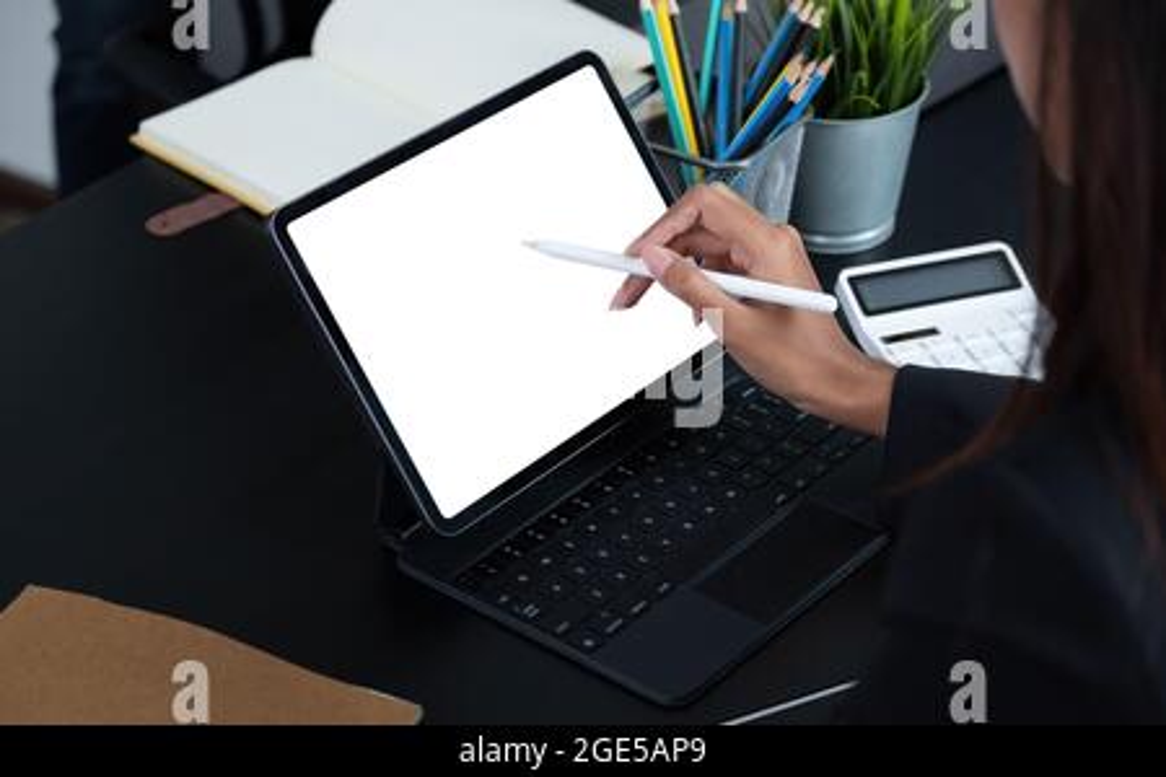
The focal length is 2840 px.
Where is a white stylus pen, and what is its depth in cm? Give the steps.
Location: (716, 278)
Opposite edges: (527, 244), (835, 306)
Span in pixels = sqrt((835 - 527)^2 + (306 - 244)^2) = 314 px
Real span ≈ 16.5 cm
Depth = focal length * real span / span in pixels = 2840 * 16.5 / 314 = 149.2 cm
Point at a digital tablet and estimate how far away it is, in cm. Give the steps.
Location: (485, 299)
Opposite edges: (423, 516), (568, 60)
Span in pixels = sqrt((568 - 423)^2 + (516 - 60)^2) = 478 px
Real span ≈ 25.6 cm
Depth = focal length * real span / span in pixels = 2840 * 25.6 / 478 = 152.1 cm
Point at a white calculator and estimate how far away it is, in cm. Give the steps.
Location: (949, 312)
Opposite edges: (838, 296), (1045, 327)
Span in pixels = sqrt((1045 - 838)^2 + (327 - 296)^2) = 209 px
Real span ≈ 12.4 cm
Depth = focal length * real span / span in pixels = 2840 * 12.4 / 209 = 168.5 cm
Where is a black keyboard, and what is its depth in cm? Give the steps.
Location: (656, 521)
Opposite edges: (501, 609), (827, 423)
Span in pixels = sqrt((827 - 501)^2 + (609 - 423)^2) = 375 px
Real span ≈ 20.2 cm
Depth = focal length * real span / span in pixels = 2840 * 20.2 / 375 = 153.0 cm
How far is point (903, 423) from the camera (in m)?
1.474
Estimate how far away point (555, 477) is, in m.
1.548
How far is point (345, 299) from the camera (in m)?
1.467
